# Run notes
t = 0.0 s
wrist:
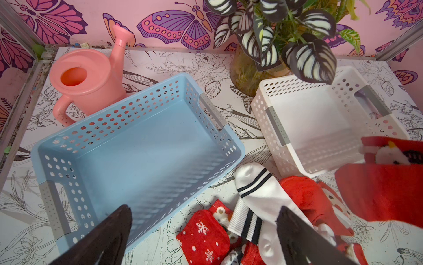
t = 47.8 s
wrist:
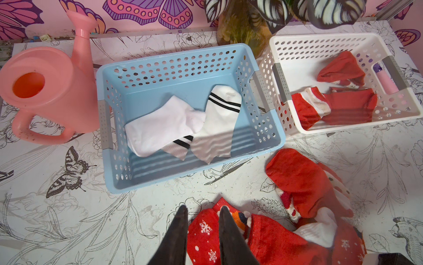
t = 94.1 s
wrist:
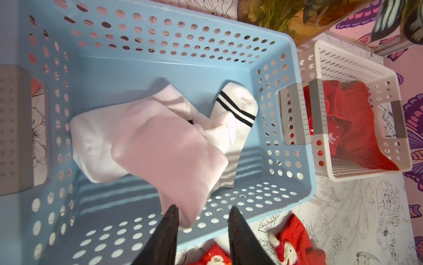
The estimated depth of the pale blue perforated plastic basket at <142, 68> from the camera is 20.9 cm.
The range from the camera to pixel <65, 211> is 13.8 cm.
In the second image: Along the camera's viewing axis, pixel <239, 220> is 28.0 cm out.
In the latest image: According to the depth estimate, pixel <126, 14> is 14.4 cm from the camera.
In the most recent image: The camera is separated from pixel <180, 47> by 19.8 cm.
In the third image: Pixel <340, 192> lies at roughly 35.0 cm from the camera.
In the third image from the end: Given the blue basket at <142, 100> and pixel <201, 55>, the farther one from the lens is pixel <201, 55>.
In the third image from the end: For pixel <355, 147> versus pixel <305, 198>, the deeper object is pixel <355, 147>.
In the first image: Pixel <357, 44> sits 23.1 cm from the camera.
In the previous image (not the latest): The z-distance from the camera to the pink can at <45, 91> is 20.5 cm.
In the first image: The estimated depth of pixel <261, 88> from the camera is 33.4 cm.
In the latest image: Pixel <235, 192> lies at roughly 22.0 cm from the camera.
